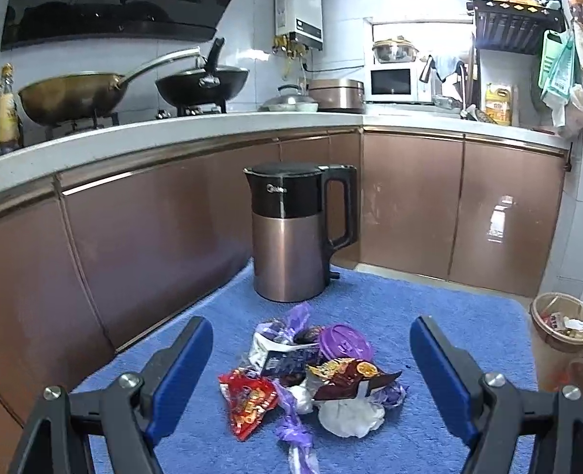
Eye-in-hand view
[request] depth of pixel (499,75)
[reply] 1167 millimetres
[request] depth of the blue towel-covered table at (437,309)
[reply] 483 millimetres
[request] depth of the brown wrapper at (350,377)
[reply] 280 millimetres
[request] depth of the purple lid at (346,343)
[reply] 376 millimetres
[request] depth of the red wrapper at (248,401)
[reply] 311 millimetres
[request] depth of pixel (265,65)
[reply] 1451 millimetres
